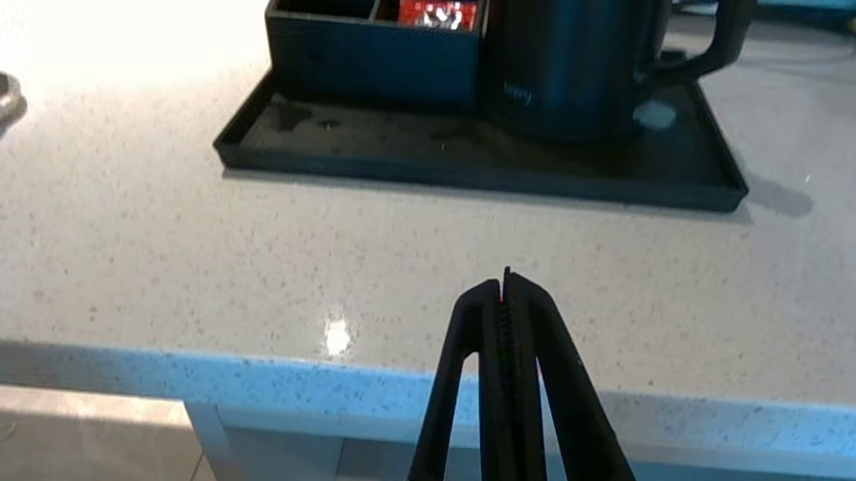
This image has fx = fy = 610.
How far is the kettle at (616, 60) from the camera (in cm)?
40.9
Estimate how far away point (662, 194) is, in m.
0.378
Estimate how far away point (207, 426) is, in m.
0.328
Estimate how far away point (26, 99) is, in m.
0.441
